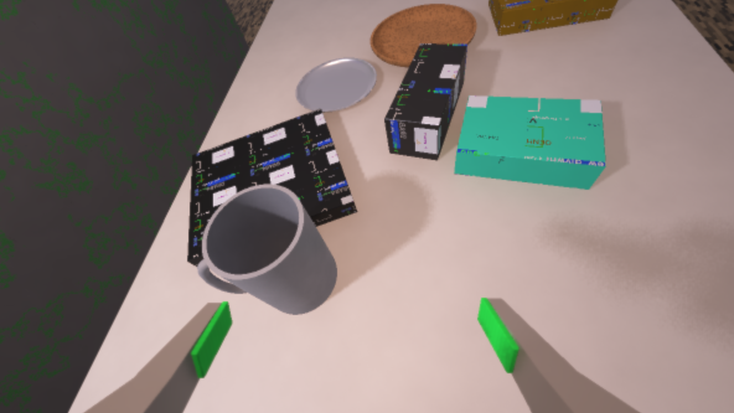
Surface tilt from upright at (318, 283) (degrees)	1
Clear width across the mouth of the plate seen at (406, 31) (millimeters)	178
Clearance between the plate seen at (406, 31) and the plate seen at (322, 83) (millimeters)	17
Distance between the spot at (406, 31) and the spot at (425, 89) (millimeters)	270
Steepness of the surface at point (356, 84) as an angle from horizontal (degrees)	0
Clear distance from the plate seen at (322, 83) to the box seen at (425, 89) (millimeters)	70
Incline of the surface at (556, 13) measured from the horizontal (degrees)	90
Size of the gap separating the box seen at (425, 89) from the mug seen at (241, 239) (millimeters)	168
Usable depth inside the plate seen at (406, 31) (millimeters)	19
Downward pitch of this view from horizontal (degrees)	55
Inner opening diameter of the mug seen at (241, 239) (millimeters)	87
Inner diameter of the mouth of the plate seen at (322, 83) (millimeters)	146
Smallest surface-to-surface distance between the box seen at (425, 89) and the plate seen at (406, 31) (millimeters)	14
